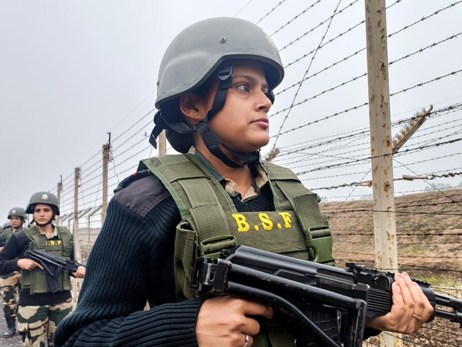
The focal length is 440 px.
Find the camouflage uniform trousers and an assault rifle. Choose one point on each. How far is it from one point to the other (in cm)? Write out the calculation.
Camouflage uniform trousers: pixel (38, 337), depth ≈ 340.1 cm
Assault rifle: pixel (52, 266), depth ≈ 375.0 cm
Difference across the image ≈ 49.1 cm
Depth difference = 375.0 − 340.1 = 34.9 cm
Total distance = √(difference across the image² + depth difference²) = √(49.1² + 34.9²) = 60.2 cm
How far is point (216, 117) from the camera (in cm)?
149.3
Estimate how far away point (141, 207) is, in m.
1.33
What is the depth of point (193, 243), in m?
1.26
